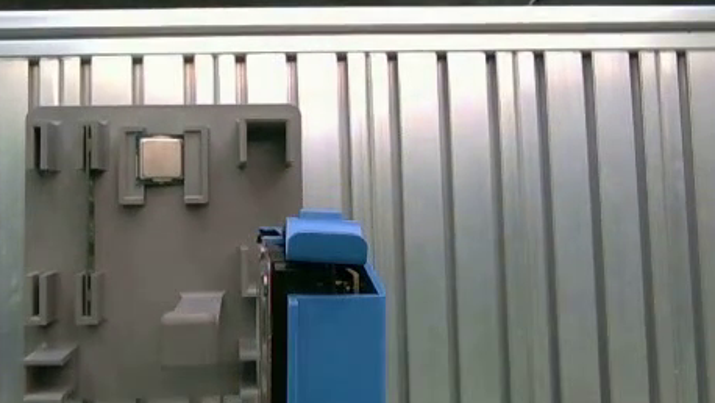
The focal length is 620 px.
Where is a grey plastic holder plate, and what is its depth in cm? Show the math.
Location: (139, 300)
Opposite edges: (162, 106), (162, 395)
Span in the image = 395 - 106 = 289 px
Physical span ≈ 21.3 cm
Depth = focal length · physical span / span in the image = 620 · 21.3 / 289 = 45.7 cm
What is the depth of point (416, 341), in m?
0.470
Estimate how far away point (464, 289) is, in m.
0.474
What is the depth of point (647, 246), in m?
0.483
